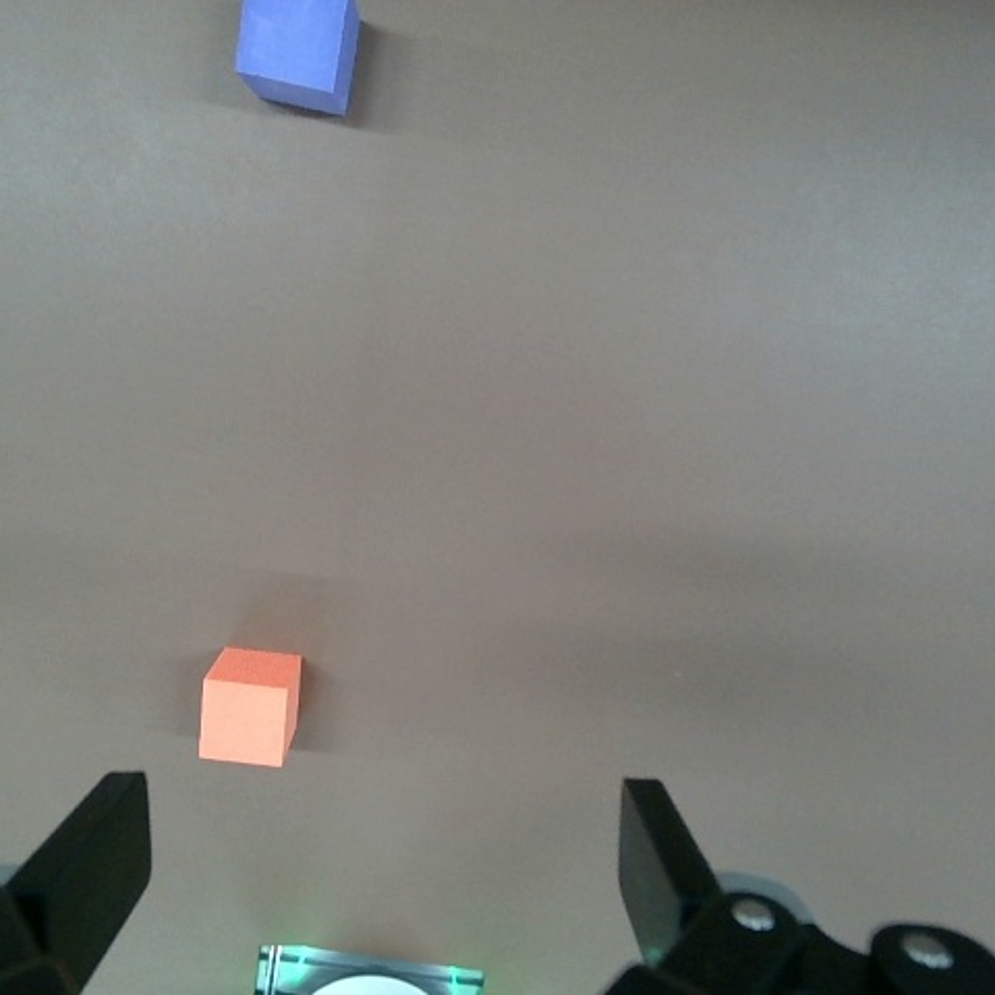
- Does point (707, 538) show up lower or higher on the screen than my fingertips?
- Higher.
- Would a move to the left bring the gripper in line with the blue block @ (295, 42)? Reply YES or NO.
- YES.
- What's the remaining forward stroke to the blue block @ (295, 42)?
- Approx. 33 cm.
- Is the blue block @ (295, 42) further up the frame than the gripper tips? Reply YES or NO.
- YES.
